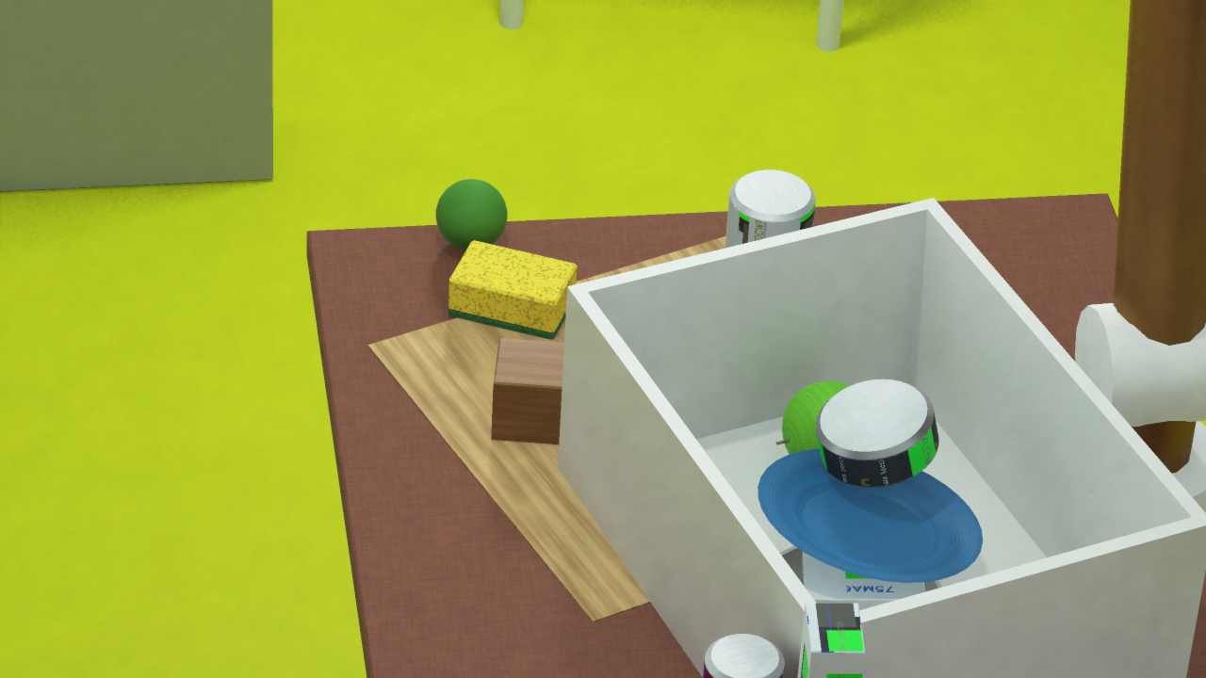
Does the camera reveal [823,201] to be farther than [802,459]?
Yes

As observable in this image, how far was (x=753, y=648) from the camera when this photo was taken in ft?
8.95

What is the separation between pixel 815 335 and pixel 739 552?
347 mm

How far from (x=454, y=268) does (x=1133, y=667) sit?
69.6 centimetres

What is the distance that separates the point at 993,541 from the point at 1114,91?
194.2 cm

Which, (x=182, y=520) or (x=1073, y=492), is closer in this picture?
(x=1073, y=492)

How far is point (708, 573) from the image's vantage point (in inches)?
111.93

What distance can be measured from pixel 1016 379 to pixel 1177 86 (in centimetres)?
25.1

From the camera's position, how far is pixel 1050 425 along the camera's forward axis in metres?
2.96

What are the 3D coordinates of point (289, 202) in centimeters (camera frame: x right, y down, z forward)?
(-35.2, -15.3, 463.7)

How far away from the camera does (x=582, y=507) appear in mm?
3038

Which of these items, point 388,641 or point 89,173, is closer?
point 388,641

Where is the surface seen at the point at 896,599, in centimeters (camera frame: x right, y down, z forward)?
(20.2, 18.0, 284.4)

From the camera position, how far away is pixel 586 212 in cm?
464.9

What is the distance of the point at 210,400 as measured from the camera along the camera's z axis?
4.35m

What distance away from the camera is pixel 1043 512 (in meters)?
3.00

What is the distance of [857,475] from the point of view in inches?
114.60
